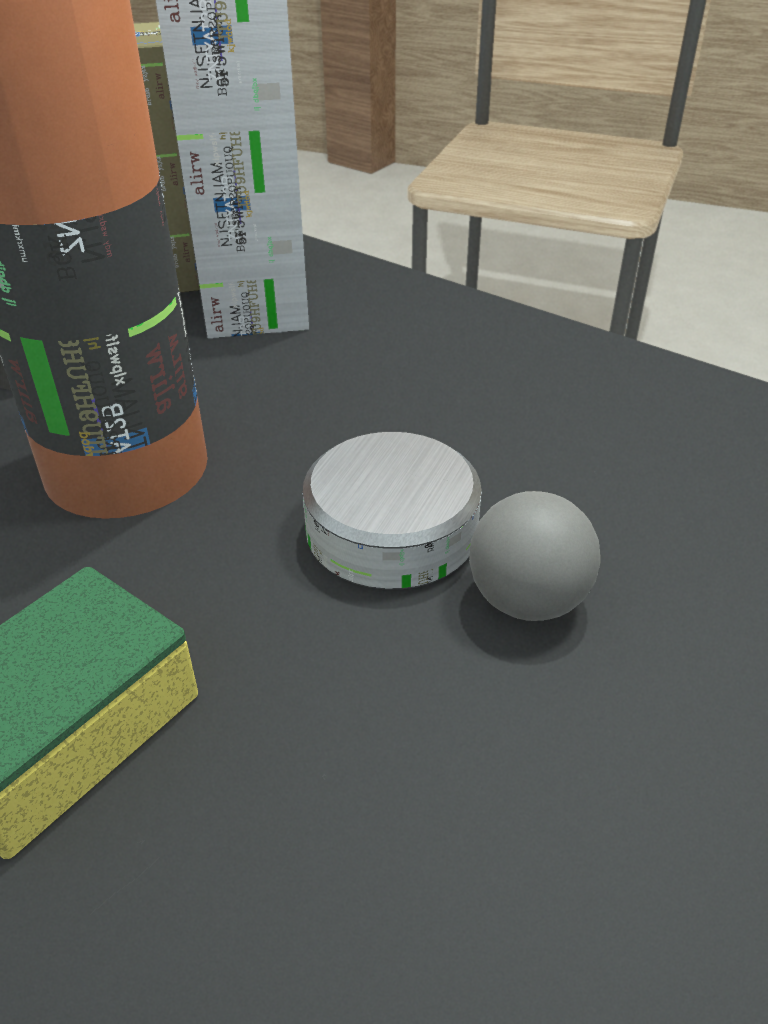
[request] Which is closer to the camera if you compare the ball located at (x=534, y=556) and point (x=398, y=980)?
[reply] Point (x=398, y=980).
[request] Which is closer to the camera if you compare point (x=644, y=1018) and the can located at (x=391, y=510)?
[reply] Point (x=644, y=1018).
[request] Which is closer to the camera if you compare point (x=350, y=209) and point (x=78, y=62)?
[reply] Point (x=78, y=62).
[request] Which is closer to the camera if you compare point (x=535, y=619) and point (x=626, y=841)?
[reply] Point (x=626, y=841).
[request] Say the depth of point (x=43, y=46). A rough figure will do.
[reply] About 315 millimetres.
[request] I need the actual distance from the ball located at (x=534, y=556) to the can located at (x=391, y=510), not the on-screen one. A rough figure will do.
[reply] About 74 millimetres.
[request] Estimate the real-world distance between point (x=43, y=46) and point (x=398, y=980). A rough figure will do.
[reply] About 340 millimetres.
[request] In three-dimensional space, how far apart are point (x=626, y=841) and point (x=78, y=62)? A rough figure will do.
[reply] About 346 millimetres.
